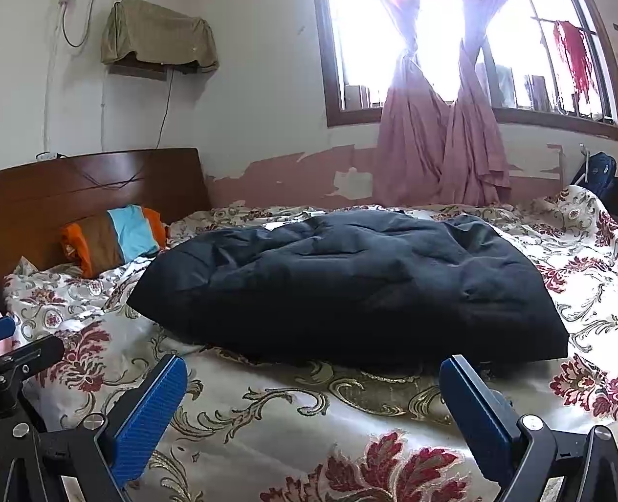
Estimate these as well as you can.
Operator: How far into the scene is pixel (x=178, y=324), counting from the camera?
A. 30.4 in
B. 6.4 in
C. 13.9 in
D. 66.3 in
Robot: C.
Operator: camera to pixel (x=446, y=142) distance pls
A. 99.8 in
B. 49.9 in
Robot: B.
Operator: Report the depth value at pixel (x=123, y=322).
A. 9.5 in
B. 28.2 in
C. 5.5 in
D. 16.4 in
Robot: D.
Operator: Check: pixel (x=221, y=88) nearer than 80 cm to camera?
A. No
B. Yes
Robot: A.
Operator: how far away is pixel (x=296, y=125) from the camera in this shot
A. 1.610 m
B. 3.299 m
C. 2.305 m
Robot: A.
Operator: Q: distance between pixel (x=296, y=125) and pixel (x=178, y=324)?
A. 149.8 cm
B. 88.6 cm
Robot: A.
